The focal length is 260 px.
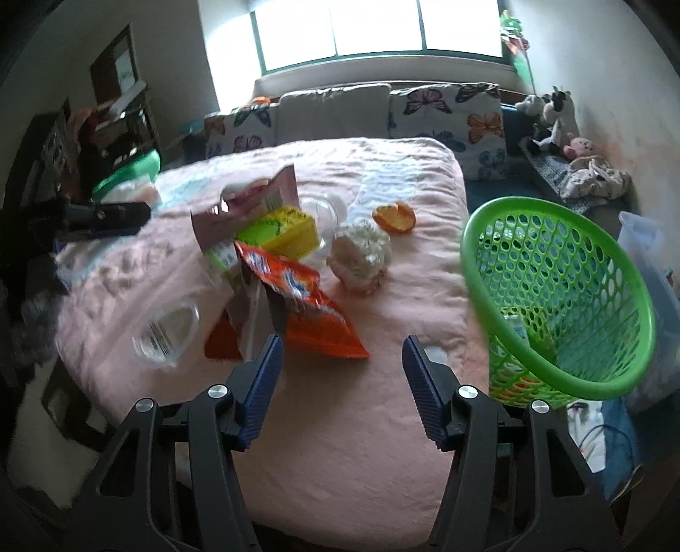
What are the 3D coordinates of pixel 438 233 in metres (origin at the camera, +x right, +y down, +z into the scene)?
(0.101, -0.043, 0.261)

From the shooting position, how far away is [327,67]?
5.022 feet

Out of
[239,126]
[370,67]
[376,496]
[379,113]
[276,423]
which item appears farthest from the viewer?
[370,67]

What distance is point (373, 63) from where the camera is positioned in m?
1.448

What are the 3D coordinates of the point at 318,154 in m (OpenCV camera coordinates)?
(-0.053, -0.259, 0.529)

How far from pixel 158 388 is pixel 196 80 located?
6.488 ft

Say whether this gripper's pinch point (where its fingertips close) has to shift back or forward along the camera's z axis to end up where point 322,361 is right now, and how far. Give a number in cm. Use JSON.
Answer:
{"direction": "forward", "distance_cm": 4.7}

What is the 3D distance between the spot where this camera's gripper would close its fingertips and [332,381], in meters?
0.050

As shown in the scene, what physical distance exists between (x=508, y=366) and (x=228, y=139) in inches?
60.84

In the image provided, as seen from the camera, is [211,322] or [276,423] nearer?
[276,423]

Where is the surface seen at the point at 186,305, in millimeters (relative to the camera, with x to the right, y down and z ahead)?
(-127, 26, 186)

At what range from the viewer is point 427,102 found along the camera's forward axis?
0.948 meters

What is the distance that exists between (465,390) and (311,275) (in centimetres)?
17.4

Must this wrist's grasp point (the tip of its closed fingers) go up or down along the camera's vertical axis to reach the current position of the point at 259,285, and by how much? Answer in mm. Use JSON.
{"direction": "up", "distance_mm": 29}

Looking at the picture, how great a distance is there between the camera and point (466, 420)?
6.5cm

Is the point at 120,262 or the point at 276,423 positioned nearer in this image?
the point at 276,423

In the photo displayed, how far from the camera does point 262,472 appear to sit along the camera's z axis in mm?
120

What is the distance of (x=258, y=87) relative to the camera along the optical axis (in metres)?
1.717

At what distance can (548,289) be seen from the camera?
1.061ft

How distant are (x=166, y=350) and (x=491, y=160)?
1.304m

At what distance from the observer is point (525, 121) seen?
912 millimetres

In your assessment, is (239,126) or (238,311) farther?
(239,126)

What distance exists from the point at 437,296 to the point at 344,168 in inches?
12.75

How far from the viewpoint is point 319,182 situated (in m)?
0.405

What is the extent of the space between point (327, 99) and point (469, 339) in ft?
4.176

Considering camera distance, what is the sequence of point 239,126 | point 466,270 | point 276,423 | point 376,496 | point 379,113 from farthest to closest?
point 239,126, point 379,113, point 466,270, point 276,423, point 376,496

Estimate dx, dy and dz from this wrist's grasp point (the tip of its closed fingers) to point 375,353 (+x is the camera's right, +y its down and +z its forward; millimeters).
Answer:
(22, 19, 47)
